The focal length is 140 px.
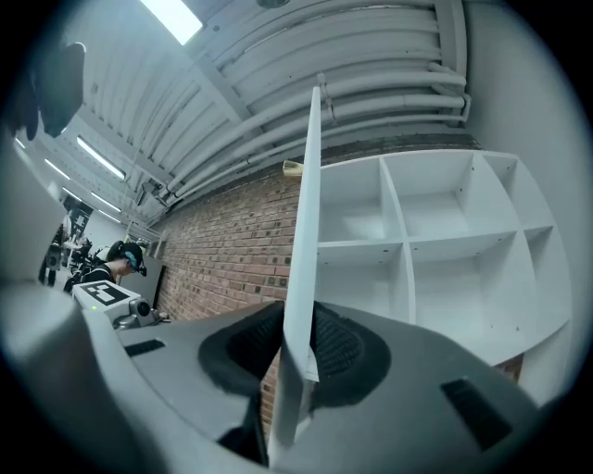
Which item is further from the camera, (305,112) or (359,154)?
(305,112)

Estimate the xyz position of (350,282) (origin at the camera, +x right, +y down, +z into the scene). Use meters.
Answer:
(0.206, 0.180, 0.497)

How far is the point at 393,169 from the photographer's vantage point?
0.432 metres

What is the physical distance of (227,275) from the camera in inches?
34.77

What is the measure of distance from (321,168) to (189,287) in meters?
1.376

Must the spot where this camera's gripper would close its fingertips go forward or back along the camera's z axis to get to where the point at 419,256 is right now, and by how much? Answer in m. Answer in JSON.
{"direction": "forward", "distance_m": 0.246}

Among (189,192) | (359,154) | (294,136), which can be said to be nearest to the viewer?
(359,154)

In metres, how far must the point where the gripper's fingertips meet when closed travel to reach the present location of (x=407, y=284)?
0.290

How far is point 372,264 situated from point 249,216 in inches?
34.66

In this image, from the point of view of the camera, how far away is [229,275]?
875mm

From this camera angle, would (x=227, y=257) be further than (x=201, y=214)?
No

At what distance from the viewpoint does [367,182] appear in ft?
1.682

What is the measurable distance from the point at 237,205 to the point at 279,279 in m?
0.788

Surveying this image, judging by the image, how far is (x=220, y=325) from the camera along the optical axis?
6.4cm

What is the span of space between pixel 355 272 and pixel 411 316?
296mm

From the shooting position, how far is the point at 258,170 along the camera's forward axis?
4.199 ft

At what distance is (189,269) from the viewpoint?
113.0cm

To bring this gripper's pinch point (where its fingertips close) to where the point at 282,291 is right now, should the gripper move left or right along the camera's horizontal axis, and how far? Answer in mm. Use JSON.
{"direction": "left", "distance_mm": 64}

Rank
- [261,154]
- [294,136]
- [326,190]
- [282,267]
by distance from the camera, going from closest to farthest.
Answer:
[326,190] < [282,267] < [294,136] < [261,154]

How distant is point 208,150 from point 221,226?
714 millimetres

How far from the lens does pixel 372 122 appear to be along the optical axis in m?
0.730

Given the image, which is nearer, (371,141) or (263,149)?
(371,141)

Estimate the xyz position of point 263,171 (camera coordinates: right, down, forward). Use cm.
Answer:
(-30.4, -59.5, 123.2)

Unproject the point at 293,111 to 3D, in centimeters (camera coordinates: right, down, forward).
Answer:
(-2.5, -110.6, 101.5)

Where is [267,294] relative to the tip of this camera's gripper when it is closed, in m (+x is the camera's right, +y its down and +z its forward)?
(-0.146, 0.264, 0.599)

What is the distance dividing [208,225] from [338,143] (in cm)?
138.2

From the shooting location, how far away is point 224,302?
80.1cm
